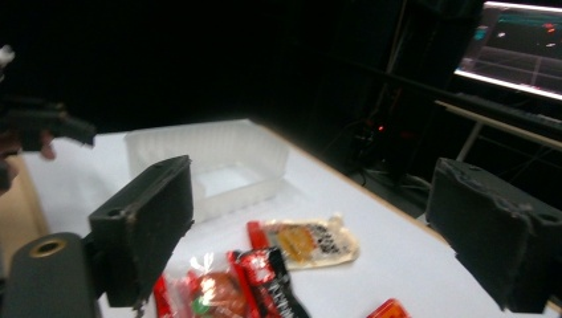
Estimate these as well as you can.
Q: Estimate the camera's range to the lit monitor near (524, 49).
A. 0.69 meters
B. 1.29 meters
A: B
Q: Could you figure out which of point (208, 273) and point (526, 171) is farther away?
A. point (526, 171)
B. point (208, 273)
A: A
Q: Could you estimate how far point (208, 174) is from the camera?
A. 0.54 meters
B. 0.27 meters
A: A
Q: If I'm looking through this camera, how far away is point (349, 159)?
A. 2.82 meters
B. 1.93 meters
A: B
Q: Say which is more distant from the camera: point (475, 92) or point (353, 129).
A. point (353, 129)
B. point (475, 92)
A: A
